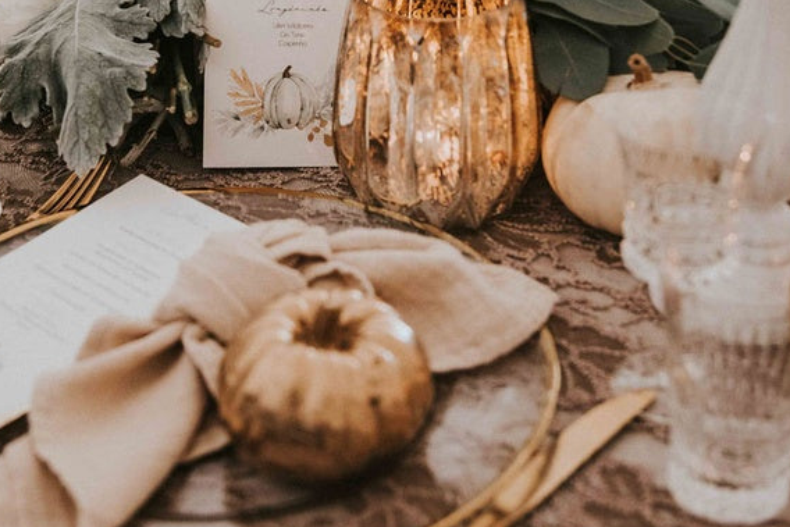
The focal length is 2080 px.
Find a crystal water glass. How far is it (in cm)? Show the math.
Position in the image: (737, 359)
Opposite edges: (732, 523), (743, 203)
Size in the image = √((743 − 732)² + (523 − 203)²) = 320 px
Actual size ≈ 13.2 cm
Distance from the camera = focal length × actual size / size in the image = 2080 × 13.2 / 320 = 85.8 cm
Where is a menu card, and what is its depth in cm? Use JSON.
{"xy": [29, 307], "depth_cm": 98.6}
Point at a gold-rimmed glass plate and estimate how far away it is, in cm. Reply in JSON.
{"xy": [244, 501], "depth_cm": 86.6}
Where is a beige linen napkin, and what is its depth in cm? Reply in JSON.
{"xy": [178, 374], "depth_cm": 90.2}
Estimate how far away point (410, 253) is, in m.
0.96
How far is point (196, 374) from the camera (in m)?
0.90
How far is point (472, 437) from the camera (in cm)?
90.0
